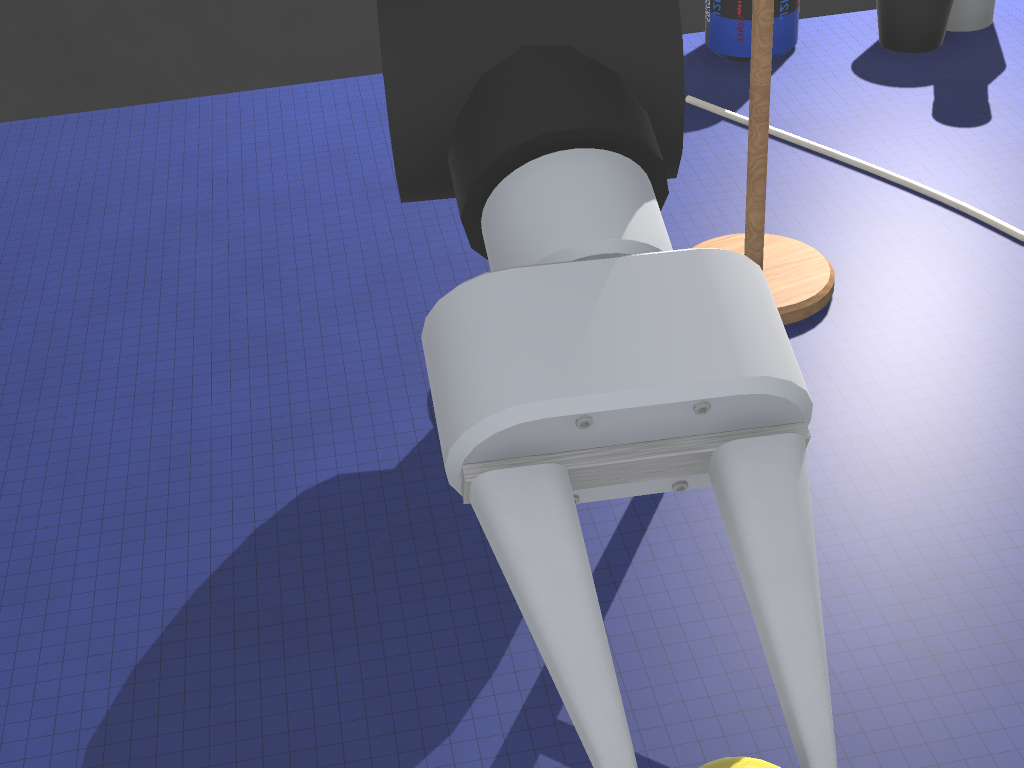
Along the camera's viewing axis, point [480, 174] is forty-four centimetres out.
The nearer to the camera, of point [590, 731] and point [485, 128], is point [590, 731].
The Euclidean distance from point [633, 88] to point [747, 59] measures seventy-eight centimetres.
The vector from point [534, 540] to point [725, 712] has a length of twenty-seven centimetres.
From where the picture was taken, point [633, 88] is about forty-six centimetres away.
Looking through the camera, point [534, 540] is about thirty-eight centimetres away.
